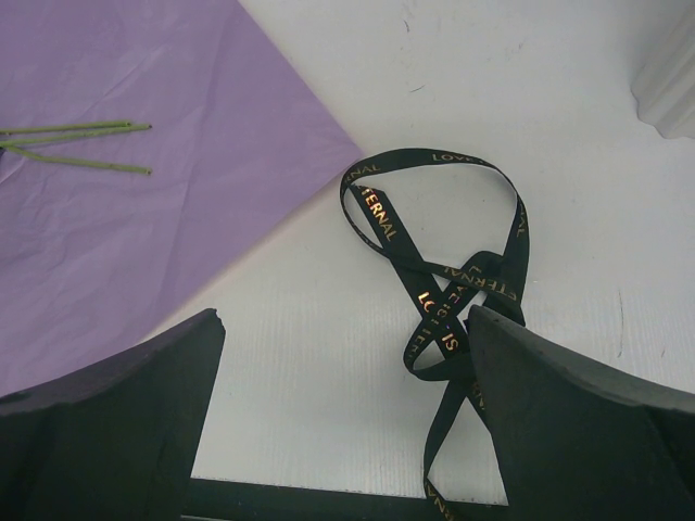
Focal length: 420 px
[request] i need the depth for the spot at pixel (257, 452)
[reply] Roughly 359 mm from the viewpoint.
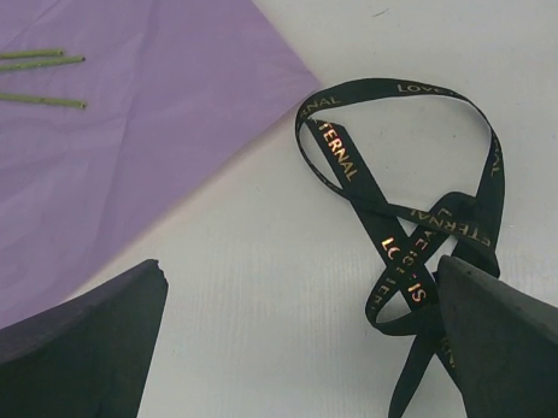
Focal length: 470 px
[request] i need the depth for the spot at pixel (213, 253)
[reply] Roughly 384 mm from the viewpoint.
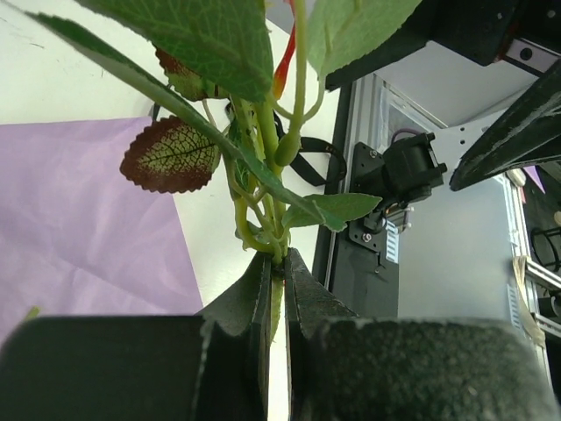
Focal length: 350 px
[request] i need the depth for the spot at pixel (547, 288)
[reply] Roughly 854 mm from the viewpoint.
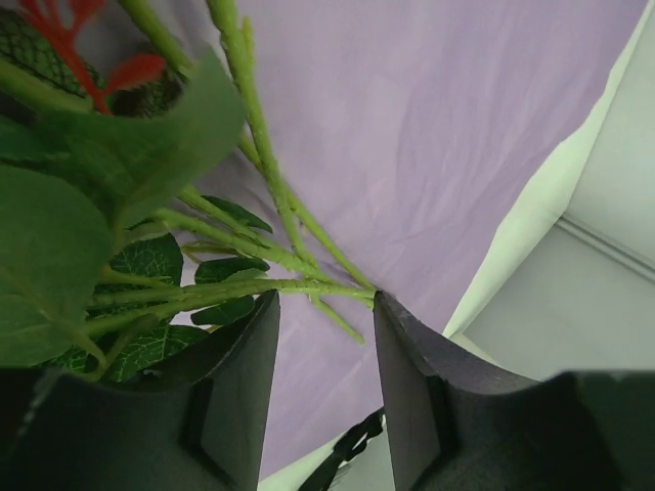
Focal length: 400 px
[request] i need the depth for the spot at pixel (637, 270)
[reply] Roughly 801 mm from the viewpoint.
